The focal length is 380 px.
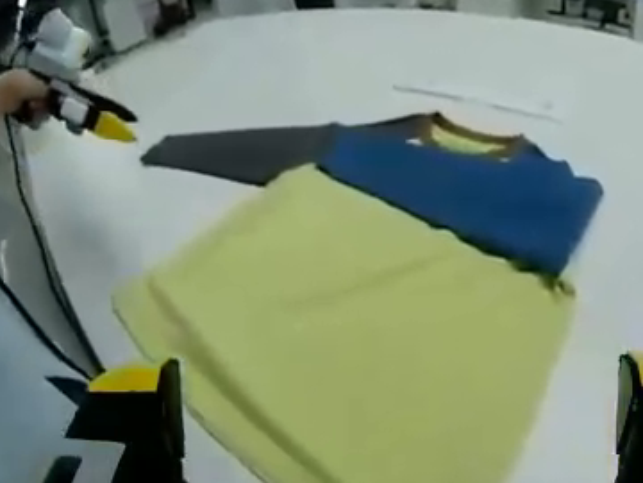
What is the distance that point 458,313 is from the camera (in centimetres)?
26.6

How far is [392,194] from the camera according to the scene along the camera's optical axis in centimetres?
37.9

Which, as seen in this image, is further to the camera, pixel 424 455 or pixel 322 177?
pixel 322 177

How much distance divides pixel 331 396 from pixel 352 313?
0.070 m

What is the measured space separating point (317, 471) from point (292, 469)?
0.059 ft

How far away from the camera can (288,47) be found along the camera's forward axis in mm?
916

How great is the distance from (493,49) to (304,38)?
21.36 inches

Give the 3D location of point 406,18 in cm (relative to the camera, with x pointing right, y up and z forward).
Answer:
(22.9, 65.5, 95.7)

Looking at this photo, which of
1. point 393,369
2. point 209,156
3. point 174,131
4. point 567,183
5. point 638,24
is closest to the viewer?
point 393,369

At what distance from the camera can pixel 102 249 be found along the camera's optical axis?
1.431 ft

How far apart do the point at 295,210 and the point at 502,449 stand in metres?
0.295

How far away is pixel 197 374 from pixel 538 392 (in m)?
0.250

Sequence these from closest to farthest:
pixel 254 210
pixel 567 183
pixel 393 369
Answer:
pixel 393 369 < pixel 567 183 < pixel 254 210

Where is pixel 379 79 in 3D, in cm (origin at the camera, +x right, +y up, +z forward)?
(9.7, 28.8, 62.7)

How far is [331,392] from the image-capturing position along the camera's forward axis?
247 millimetres

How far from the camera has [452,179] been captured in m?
0.371

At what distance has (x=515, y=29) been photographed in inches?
29.60

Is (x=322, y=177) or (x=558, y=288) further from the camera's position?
(x=322, y=177)

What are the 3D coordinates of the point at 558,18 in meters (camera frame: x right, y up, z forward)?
(2.571, 2.488, 3.077)

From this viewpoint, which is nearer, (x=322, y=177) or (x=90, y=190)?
(x=322, y=177)

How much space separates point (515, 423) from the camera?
19.6 centimetres

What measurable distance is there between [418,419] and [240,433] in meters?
0.123

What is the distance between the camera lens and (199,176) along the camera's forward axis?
508 millimetres
